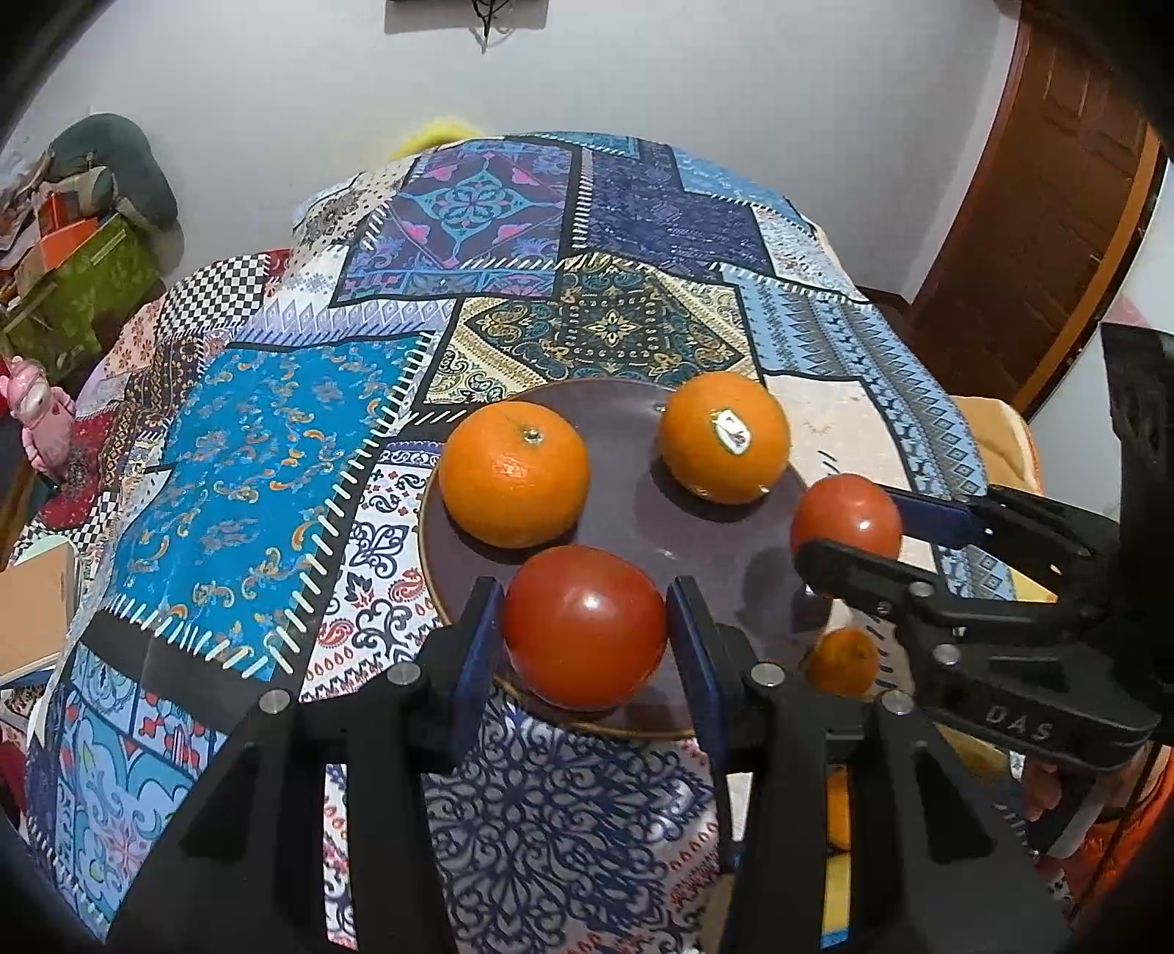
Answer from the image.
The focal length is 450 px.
To widen the gap between the plain orange at (514,478) and the stickered orange at (726,437), which way in the picture should the plain orange at (514,478) be slid, right or left?
(A) right (B) left
B
Would pushing the stickered orange at (726,437) to the left, as seen from the camera, move it toward the plain orange at (514,478)?
(A) yes (B) no
A
If you ran a tape measure from the lens to each object, which of the red tomato at (584,637) or the stickered orange at (726,437) would give the smaller reading?
(A) the stickered orange (B) the red tomato
B
